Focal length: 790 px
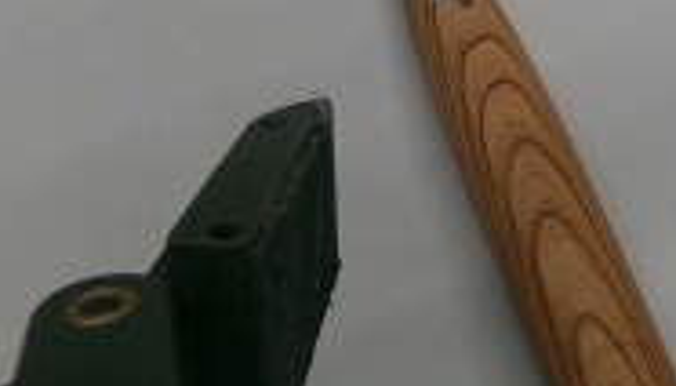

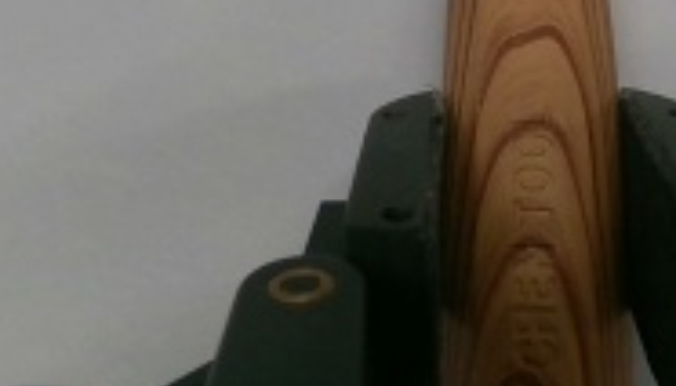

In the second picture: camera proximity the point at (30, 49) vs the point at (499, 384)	the point at (499, 384)
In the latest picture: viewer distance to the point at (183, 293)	4.4 inches
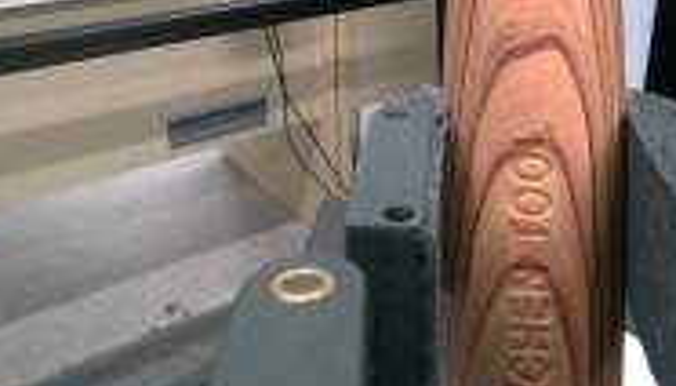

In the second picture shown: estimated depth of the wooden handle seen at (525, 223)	3.4 inches
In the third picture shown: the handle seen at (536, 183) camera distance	3.7 inches
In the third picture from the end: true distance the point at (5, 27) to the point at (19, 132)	1.1 inches
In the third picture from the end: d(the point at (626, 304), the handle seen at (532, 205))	0.9 inches
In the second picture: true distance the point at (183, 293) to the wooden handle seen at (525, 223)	2.0 inches
